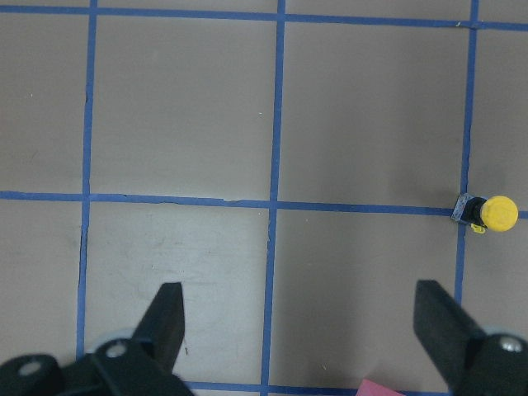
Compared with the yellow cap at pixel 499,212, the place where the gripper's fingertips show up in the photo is lower.
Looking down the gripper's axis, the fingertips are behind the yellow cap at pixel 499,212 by 25.1cm.
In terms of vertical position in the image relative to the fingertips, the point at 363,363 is further down.
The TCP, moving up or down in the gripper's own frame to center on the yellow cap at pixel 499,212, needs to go 2.9cm down.
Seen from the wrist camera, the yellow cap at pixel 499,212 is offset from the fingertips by 22.4cm to the right.
